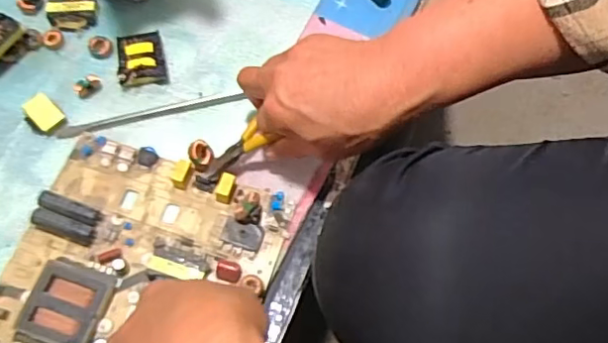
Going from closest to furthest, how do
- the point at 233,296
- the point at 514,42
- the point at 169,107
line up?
the point at 233,296, the point at 514,42, the point at 169,107

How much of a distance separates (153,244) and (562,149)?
282 mm

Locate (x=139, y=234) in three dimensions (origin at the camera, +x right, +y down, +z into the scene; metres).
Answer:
(-0.123, 0.047, 0.429)

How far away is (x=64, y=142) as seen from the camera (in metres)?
0.462

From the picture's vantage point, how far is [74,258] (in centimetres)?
41.8

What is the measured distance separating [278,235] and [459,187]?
18.8 centimetres

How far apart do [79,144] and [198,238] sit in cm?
12.6

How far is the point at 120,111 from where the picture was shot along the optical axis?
18.47 inches

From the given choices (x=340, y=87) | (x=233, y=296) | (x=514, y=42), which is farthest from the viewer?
(x=340, y=87)

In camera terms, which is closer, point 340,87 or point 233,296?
point 233,296

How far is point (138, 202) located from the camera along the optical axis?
44.0 centimetres

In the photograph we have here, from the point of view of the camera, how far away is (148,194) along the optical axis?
1.453 feet

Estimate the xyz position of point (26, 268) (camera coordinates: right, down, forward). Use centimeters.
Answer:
(-20.0, 6.9, 41.4)

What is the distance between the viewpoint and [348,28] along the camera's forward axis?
1.690 ft

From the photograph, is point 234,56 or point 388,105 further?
point 234,56

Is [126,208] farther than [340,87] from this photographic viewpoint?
Yes

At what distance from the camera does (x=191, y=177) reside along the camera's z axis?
17.53 inches

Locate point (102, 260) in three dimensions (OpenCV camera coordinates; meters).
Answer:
(-0.146, 0.064, 0.417)

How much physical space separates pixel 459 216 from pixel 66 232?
288 millimetres

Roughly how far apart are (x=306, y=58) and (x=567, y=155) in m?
0.171

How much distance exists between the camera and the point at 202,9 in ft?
1.691

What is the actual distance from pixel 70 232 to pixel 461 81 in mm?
291

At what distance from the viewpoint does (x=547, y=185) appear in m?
0.273
